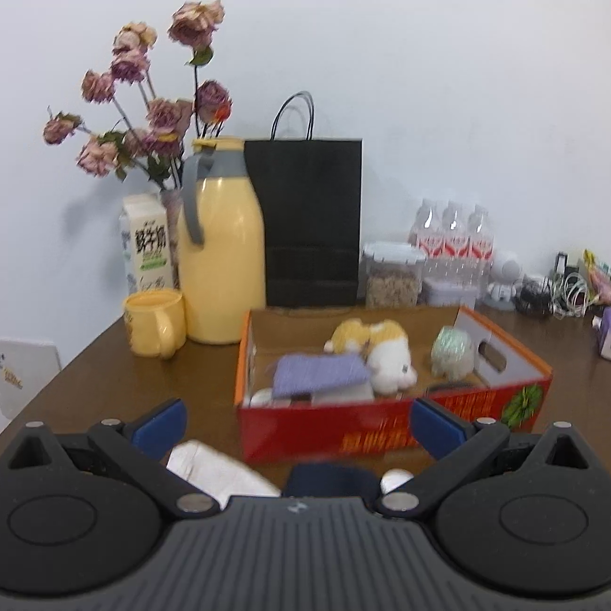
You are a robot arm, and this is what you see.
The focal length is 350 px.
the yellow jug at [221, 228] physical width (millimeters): 132
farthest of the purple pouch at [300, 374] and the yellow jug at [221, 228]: yellow jug
